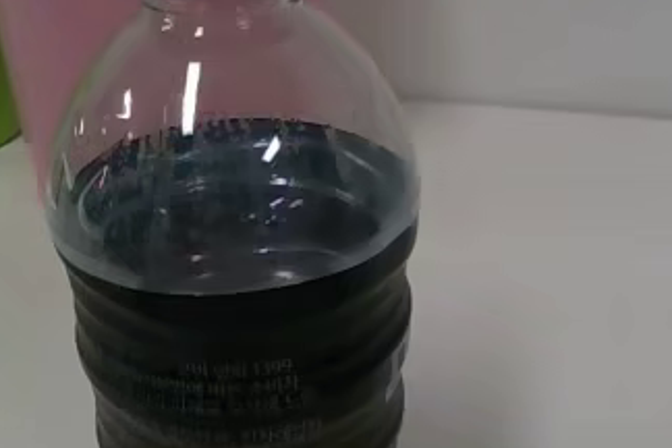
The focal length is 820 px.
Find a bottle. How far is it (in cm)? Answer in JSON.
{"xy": [233, 218], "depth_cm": 12.9}
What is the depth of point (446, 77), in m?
0.477
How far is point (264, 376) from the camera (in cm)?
14.0
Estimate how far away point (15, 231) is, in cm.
38.2
